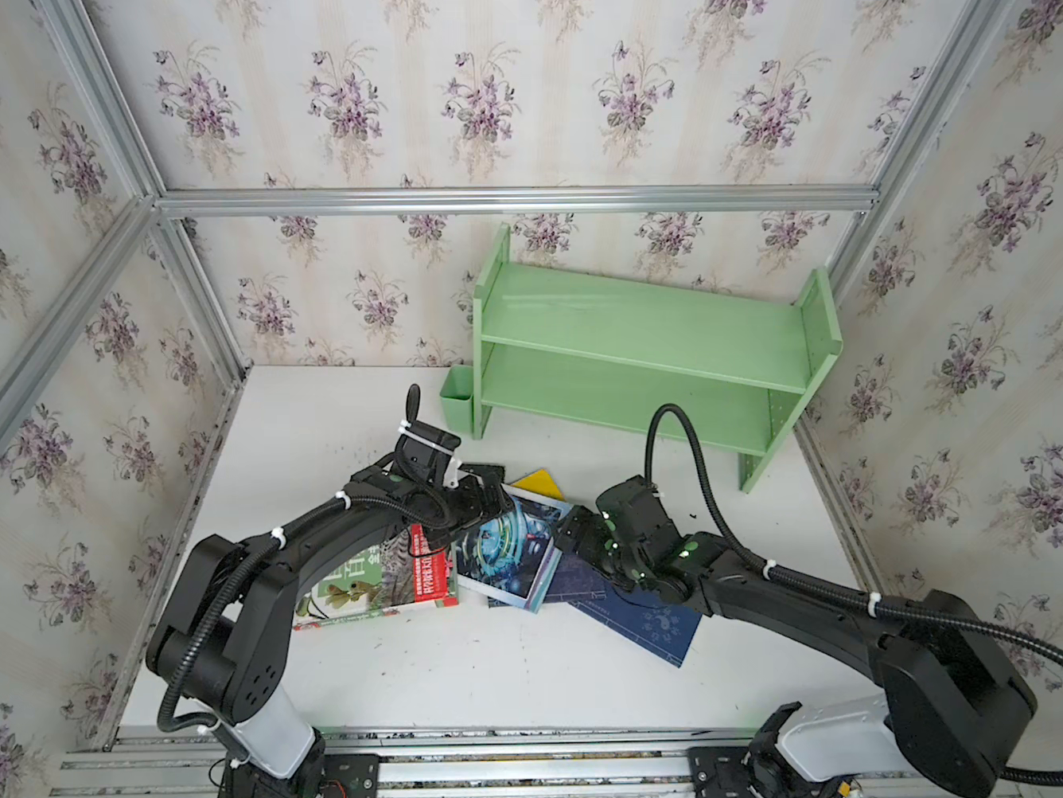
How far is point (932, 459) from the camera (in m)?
0.908
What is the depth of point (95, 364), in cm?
85.3
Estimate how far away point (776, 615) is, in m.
0.541
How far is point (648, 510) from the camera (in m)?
0.669
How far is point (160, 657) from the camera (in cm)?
46.6
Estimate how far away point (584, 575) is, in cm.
91.8
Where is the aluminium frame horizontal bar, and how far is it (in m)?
(401, 201), 1.018 m
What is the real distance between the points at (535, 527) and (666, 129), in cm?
67.7
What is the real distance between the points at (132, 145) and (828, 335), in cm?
104.7
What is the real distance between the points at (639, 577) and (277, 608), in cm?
42.4
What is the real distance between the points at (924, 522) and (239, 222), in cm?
127.3
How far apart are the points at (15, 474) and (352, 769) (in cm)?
55.4
